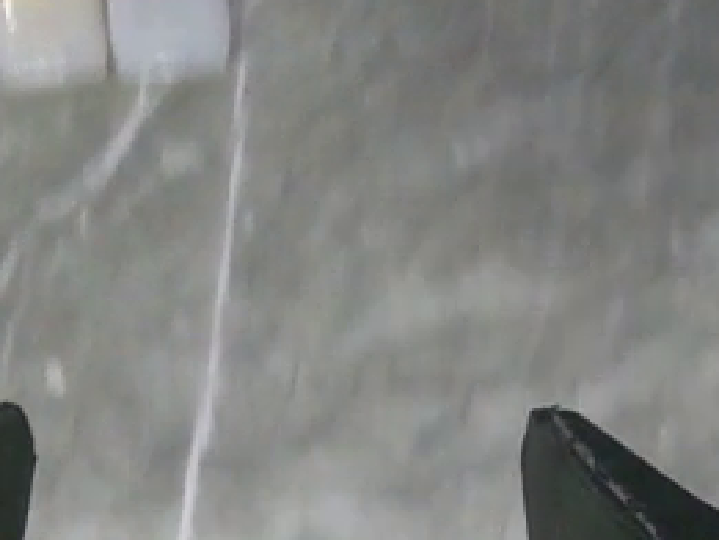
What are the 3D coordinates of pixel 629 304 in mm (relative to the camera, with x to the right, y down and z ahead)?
(50, 6, 225)

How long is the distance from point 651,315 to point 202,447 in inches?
3.69

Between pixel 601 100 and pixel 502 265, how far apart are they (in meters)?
0.036

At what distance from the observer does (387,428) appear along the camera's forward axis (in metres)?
0.237

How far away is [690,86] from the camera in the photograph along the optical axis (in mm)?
219

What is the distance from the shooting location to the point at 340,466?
0.240 m

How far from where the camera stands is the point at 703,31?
218mm

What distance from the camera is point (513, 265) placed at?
0.751 feet

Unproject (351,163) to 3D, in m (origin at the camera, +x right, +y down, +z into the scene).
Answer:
(-0.002, -0.021, 0.234)

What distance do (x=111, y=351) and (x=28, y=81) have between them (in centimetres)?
5.8

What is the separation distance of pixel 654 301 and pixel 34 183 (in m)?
0.127

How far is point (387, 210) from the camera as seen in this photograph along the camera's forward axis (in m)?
0.233

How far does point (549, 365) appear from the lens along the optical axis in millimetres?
229

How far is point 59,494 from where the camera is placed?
0.254 metres

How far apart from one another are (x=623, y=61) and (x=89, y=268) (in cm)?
11.4

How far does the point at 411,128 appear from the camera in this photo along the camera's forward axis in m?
0.231

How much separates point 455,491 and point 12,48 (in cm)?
12.4

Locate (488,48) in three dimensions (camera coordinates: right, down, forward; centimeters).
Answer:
(2.4, -4.2, 22.6)
